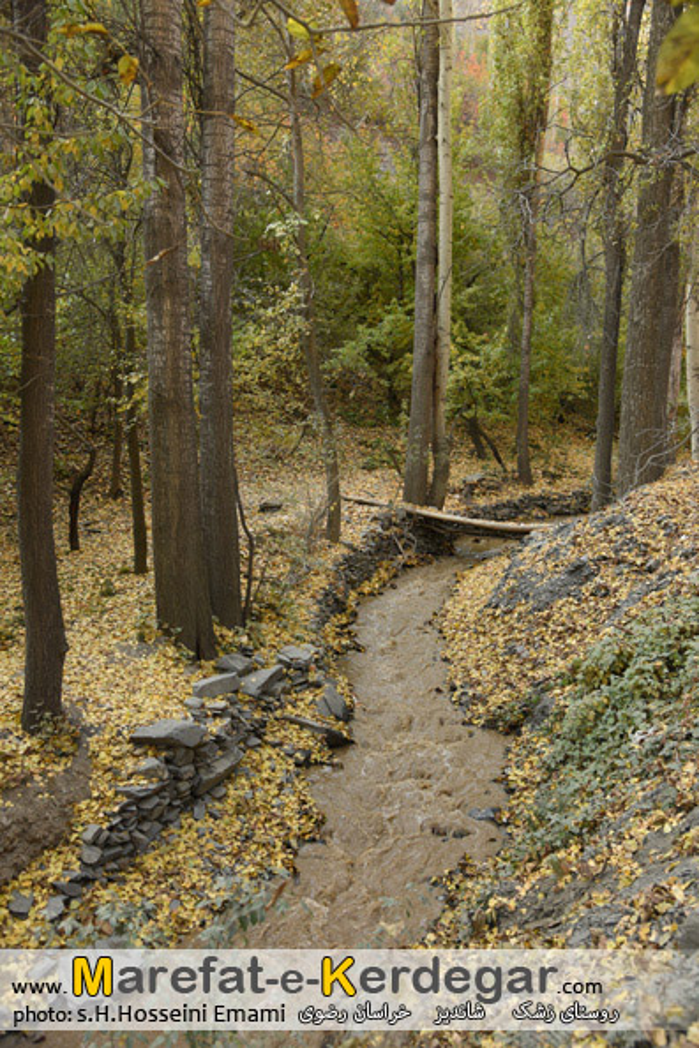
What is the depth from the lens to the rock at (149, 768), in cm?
524.6
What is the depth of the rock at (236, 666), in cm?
698.8
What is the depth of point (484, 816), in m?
5.773
